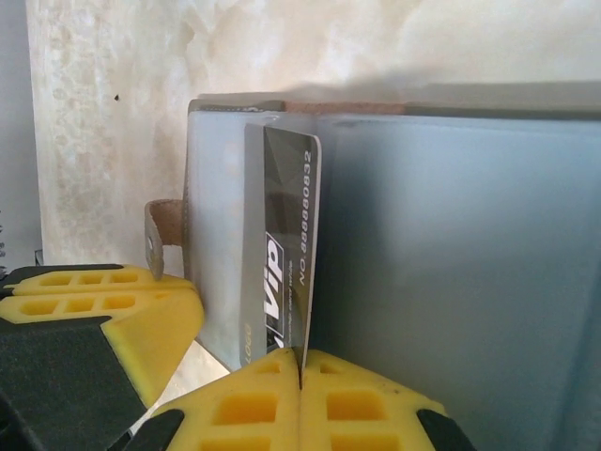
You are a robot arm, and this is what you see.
the spot at pixel (562, 33) observed depth (mm) = 61
lens-to-spot at pixel (548, 113) distance (mm) = 62
the spot at pixel (337, 86) → the spot at pixel (148, 51) length (mm) = 127
the spot at pixel (337, 86) depth (from camera) (mm) = 97
camera-to-spot at pixel (273, 77) distance (mm) = 115
the spot at pixel (72, 166) camera depth (mm) = 310
depth reading for the spot at pixel (148, 51) (mm) = 178
Distance (the spot at pixel (72, 166), the spot at pixel (195, 229)) (mm) = 233
